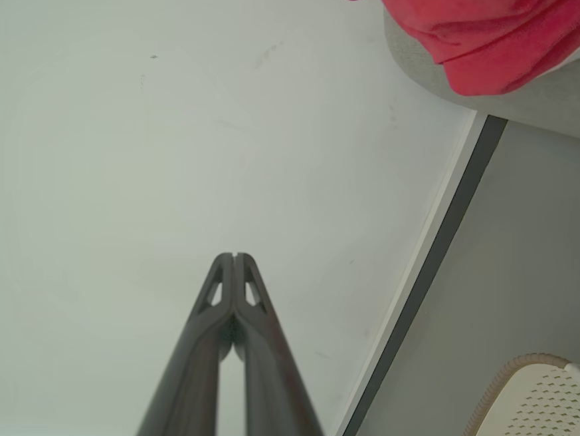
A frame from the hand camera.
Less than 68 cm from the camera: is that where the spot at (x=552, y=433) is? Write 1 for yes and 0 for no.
1
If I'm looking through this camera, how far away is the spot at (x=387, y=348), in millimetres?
About 827 mm.
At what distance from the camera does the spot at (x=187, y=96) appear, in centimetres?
The camera is 49.9 cm from the spot at (x=187, y=96).
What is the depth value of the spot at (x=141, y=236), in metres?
It's 0.578 m away.
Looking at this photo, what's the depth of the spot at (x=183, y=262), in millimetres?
619 mm from the camera.
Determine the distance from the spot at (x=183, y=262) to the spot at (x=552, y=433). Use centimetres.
61.5 cm
